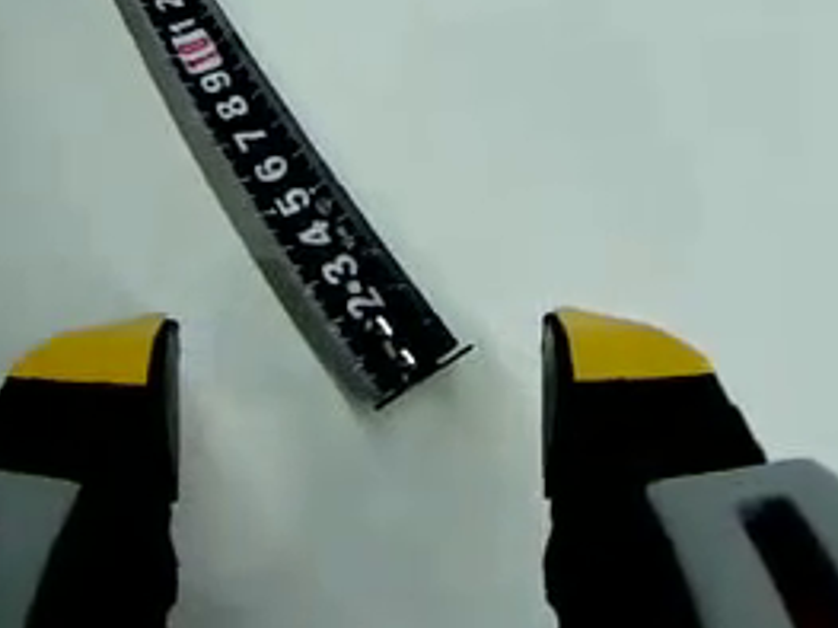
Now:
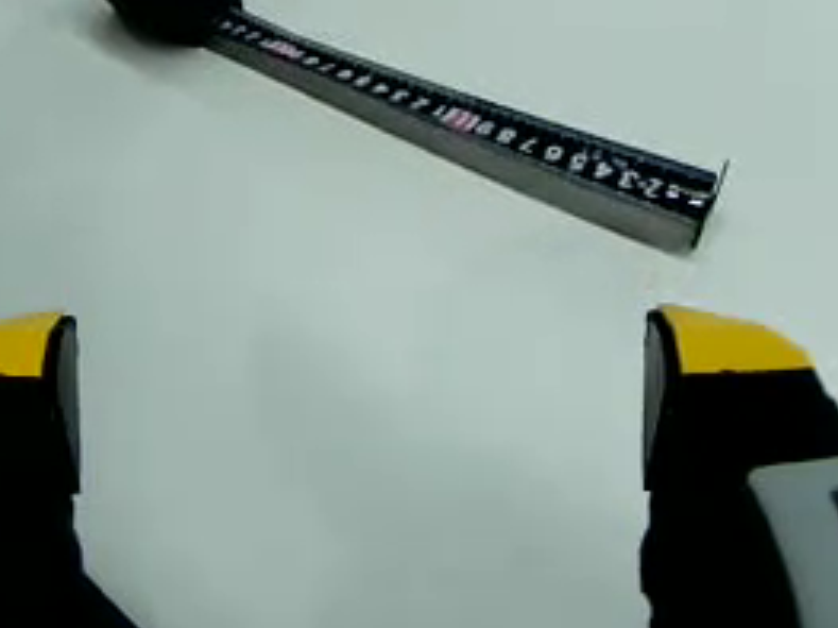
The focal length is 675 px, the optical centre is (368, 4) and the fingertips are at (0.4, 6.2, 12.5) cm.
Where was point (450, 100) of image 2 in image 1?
[205, 16]
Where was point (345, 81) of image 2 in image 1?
out of view
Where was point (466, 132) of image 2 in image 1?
[190, 73]
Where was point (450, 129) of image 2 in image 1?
[176, 56]
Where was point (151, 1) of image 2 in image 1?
out of view
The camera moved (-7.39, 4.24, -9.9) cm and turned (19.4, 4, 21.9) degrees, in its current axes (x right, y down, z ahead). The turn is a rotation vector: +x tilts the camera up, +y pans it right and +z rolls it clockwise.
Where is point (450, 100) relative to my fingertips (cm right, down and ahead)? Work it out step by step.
Match in image 1: (205, 16)
Lens distortion: small
With the camera's turn undone = (205, 16) rotated by (-19.4, -4, -21.9) degrees = (204, 331)
Shift in x = 204 - 450 = -246 px
Pixels from centre = 204 - 368 = -164 px
Depth = (focal length · move right - pixels from centre · move ahead) / shift = (675 · (-7.39) - (-164) · (-9.9)) / (-246) = (-4988.25 - 1623.6) / (-246) = -6611.85 / (-246) = 26.9 cm
Right of the camera = (x - centre x) · depth / focal length = (450 - 368) · 26.9 / 675 = 3.3 cm
Down from the camera = (y - centre y) · depth / focal length = (100 - 4) · 26.9 / 675 = 3.8 cm
Offset = (right, down, depth) - fingertips = (3.3, 3.8, 26.9) - (0.4, 6.2, 12.5) = (2.9, -2.4, 14.4) cm
Between the fingers? no
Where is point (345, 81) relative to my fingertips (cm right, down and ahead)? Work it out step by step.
Match in image 1: out of view, so can't triangulate
Depth ≈ 28.7 cm
Right of the camera = (x - centre x) · depth / focal length = (345 - 368) · 28.7 / 675 = -1.0 cm
Down from the camera = (y - centre y) · depth / focal length = (81 - 4) · 28.7 / 675 = 3.3 cm
Offset = (right, down, depth) - fingertips = (-1.0, 3.3, 28.7) - (0.4, 6.2, 12.5) = (-1.4, -2.9, 16.2) cm
Between the fingers? no
